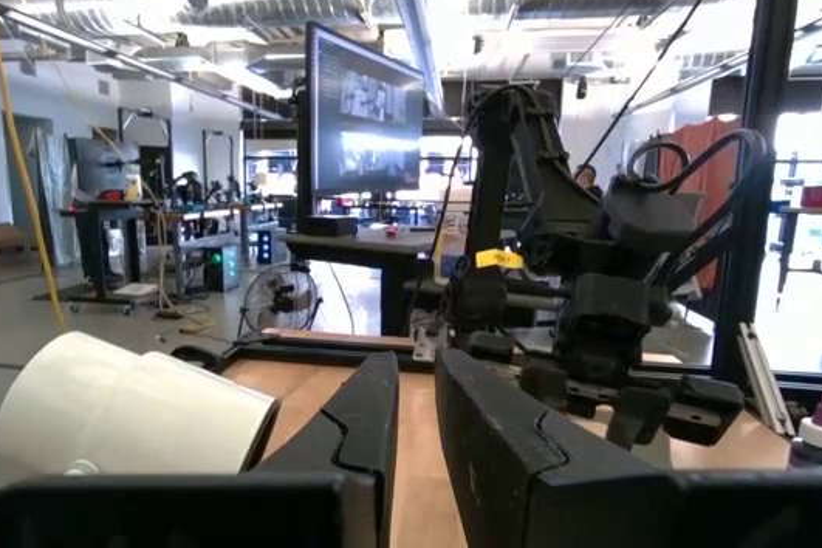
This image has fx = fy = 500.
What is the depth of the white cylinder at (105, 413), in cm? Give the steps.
True span ≈ 15.2 cm
Edges: (11, 389), (255, 451)
Span in the image = √((255 - 11)² + (451 - 389)²) = 252 px
Distance from the camera = focal length · true span / span in the image = 500 · 15.2 / 252 = 30.2 cm
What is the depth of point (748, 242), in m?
0.663
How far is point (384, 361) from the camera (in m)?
0.097
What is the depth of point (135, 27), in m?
4.534
